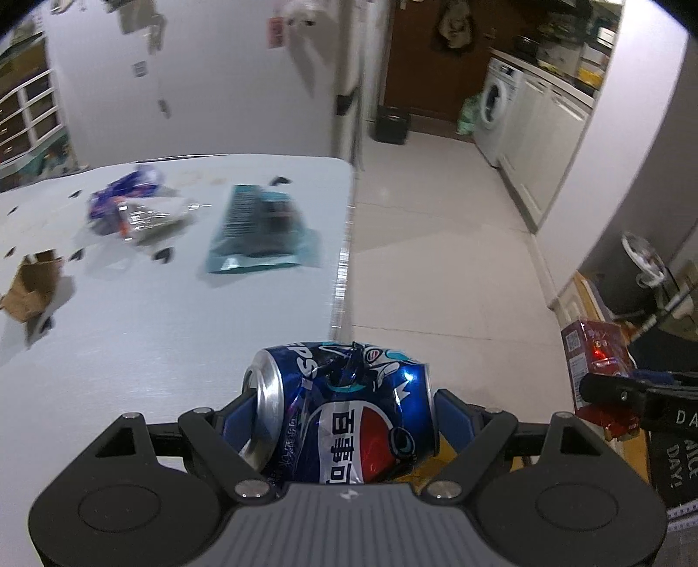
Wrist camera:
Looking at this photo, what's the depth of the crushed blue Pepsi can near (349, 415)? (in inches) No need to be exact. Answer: ~5 inches
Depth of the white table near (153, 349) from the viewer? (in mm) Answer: ~256 millimetres
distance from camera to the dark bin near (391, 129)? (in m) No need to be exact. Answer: ~2.06 metres
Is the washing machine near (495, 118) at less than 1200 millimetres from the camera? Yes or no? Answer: no
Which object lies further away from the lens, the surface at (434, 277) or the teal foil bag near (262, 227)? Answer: the surface at (434, 277)
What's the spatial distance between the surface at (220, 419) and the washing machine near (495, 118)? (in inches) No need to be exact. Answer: ~100 inches
